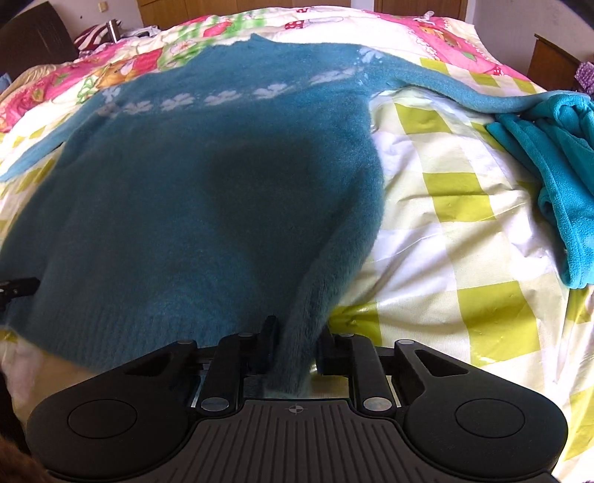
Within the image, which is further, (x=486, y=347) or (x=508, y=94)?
(x=508, y=94)

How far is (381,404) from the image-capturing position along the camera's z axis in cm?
5.6

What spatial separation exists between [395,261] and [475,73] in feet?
1.607

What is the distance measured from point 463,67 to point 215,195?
52.9cm

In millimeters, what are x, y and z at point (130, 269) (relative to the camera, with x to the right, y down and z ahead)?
(-122, 8, 179)

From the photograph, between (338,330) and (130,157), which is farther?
(130,157)

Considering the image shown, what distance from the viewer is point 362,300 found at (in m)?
0.166

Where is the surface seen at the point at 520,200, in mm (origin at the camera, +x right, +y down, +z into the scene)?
(202, -51, 185)

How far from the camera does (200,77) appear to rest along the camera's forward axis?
0.351 meters

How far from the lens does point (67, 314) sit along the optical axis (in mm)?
160

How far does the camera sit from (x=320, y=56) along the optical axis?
0.330m

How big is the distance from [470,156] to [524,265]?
0.398ft

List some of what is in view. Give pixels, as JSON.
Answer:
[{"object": "crumpled bright turquoise fleece garment", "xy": [557, 178]}]

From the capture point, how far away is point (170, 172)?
0.758ft

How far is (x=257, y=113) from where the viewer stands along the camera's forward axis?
0.894ft

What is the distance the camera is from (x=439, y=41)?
37.7 cm

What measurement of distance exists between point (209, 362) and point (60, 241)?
0.236m

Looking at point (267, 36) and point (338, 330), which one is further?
point (267, 36)
